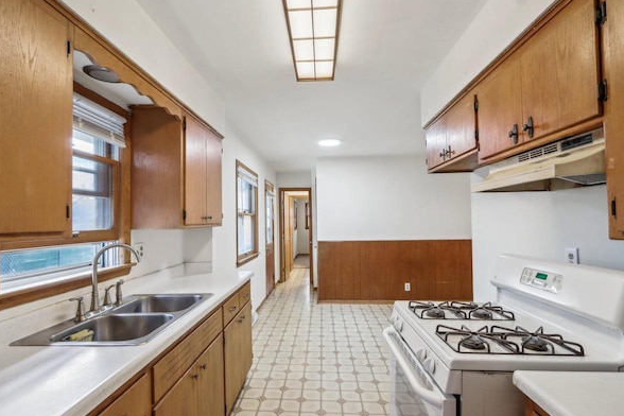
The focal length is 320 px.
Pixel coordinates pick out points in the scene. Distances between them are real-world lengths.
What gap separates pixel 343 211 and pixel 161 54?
3870 mm

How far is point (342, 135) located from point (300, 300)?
287cm

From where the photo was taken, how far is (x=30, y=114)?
3.10 feet

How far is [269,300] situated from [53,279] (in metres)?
3.99

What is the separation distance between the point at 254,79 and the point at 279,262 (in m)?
4.82

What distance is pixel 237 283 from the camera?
2319 mm

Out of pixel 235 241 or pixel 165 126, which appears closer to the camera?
pixel 165 126

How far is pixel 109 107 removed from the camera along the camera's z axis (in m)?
1.82

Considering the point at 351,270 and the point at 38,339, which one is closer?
the point at 38,339

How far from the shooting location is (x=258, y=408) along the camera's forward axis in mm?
2267

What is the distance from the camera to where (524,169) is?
52.6 inches

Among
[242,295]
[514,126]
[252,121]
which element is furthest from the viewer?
[252,121]

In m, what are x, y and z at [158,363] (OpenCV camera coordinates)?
(-0.60, 0.60, 1.20)

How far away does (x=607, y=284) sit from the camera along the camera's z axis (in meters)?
1.16

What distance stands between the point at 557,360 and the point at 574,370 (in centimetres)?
5

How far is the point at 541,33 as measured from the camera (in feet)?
4.26

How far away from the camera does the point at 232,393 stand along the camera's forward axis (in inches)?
84.0

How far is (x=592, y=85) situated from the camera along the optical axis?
3.48 ft

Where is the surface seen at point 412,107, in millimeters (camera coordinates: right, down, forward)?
(962, -965, 3098)

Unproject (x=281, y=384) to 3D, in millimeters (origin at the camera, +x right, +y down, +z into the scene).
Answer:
(-254, 1468, 2584)

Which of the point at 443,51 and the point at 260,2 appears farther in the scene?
the point at 443,51

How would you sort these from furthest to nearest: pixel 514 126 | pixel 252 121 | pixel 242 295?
pixel 252 121
pixel 242 295
pixel 514 126

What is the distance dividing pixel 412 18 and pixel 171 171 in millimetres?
1697
